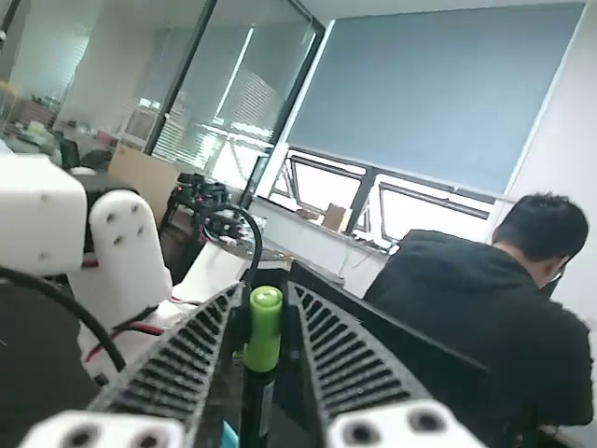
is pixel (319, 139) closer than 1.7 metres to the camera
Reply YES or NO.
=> NO
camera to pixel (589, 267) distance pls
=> 1.67 metres
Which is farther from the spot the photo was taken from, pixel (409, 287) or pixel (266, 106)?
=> pixel (266, 106)
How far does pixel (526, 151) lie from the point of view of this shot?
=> 2.00 metres
